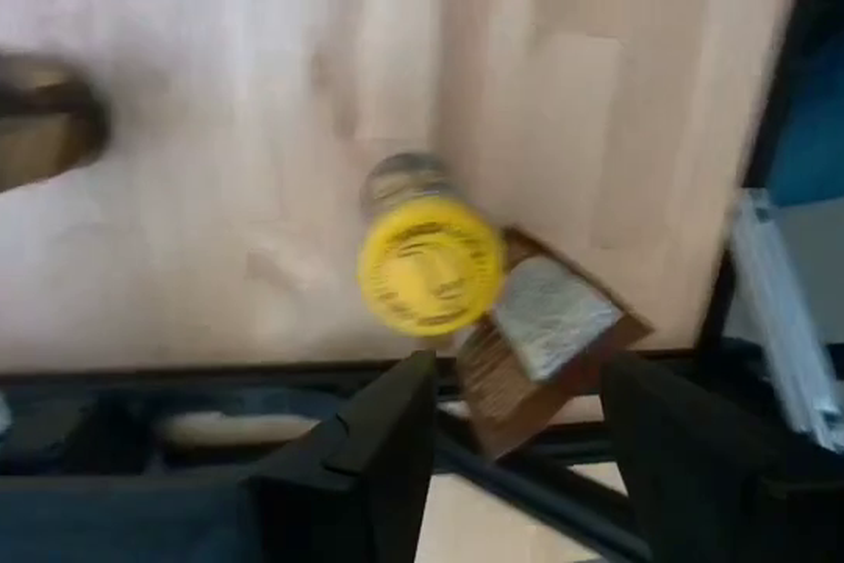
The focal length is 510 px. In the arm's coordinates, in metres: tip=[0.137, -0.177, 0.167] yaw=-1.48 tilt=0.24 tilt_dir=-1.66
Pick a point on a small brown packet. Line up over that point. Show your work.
Small brown packet: at (560, 326)
Going straight down, the gripper lands at: (450, 271)
Gap right in the picture ≈ 0.046 m
Gap up in the picture ≈ -0.031 m
Picture right, in the arm's axes = (cos(yaw), sin(yaw)) = (cos(-1.48), sin(-1.48)) = (0.091, -0.996)
Picture up, in the arm's axes = (-sin(yaw), cos(yaw)) = (0.996, 0.091)
Move = gap right · picture right + gap up · picture up = 0.046 · (0.091, -0.996) + (-0.031) · (0.996, 0.091) = (-0.027, -0.049) m
Goal = tip + move = (0.137, -0.177) + (-0.027, -0.049) = (0.110, -0.226) m
Distance to move = √((-0.027)² + (-0.049)²) = 0.056 m
Already lined up (within 0.02 m)? 0.056 ≥ 0.02, so no
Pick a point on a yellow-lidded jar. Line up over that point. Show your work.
Yellow-lidded jar: at (432, 255)
Going straight down, the gripper lands at: (450, 271)
Gap right in the picture ≈ -0.006 m
Gap up in the picture ≈ 0.007 m
Picture right, in the arm's axes = (cos(yaw), sin(yaw)) = (cos(-1.48), sin(-1.48)) = (0.091, -0.996)
Picture up, in the arm's axes = (-sin(yaw), cos(yaw)) = (0.996, 0.091)
Move = gap right · picture right + gap up · picture up = -0.006 · (0.091, -0.996) + 0.007 · (0.996, 0.091) = (0.006, 0.007) m
Goal = tip + move = (0.137, -0.177) + (0.006, 0.007) = (0.143, -0.170) m
Distance to move = √(0.006² + 0.007²) = 0.009 m
Already lined up (within 0.02 m)? 0.009 < 0.02, so yes
